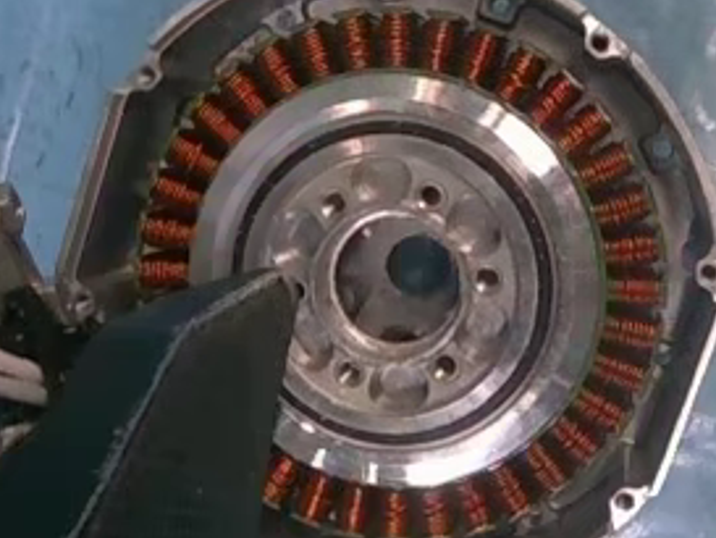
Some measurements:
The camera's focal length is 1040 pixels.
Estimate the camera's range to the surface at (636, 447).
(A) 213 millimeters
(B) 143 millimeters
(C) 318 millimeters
B
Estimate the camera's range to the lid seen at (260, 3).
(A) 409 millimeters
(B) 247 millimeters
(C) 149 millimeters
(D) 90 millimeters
C
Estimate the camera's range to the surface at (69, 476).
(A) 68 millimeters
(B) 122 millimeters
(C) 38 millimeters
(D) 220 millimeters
A
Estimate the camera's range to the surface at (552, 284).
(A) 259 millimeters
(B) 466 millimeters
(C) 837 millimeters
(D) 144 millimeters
D
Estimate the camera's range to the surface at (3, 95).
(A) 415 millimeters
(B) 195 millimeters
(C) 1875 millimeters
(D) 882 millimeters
B
